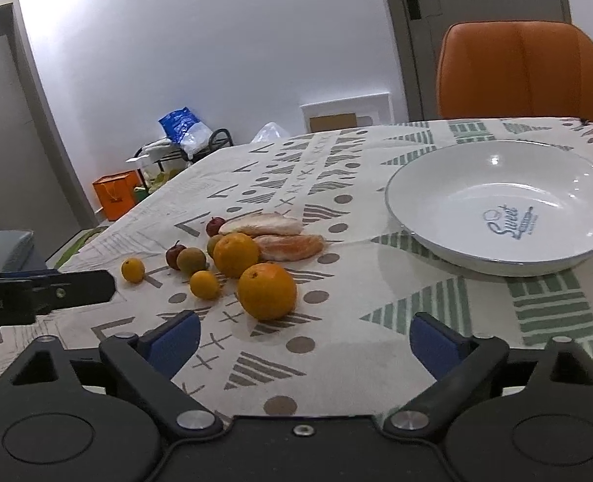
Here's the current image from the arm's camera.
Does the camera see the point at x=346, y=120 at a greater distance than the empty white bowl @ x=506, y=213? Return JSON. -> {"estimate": true}
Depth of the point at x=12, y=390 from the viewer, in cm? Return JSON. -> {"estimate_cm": 5.3}
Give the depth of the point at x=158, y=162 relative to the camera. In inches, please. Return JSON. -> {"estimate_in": 81.6}
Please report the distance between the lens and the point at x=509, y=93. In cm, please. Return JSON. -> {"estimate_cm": 65.0}
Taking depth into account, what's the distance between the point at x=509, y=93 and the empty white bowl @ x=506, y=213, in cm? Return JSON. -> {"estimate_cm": 55.3}
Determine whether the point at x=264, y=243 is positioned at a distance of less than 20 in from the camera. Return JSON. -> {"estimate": true}
